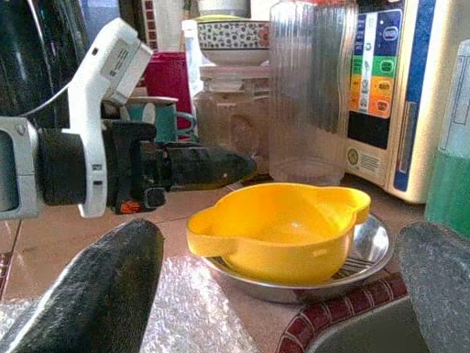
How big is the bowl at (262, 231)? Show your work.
True span ≈ 11.8 cm
Edges: (187, 226), (353, 238)
Span in pixels = √((353 - 187)² + (238 - 226)²) = 166 px
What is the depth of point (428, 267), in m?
0.083
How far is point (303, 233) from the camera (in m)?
0.322
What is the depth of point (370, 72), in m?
0.390
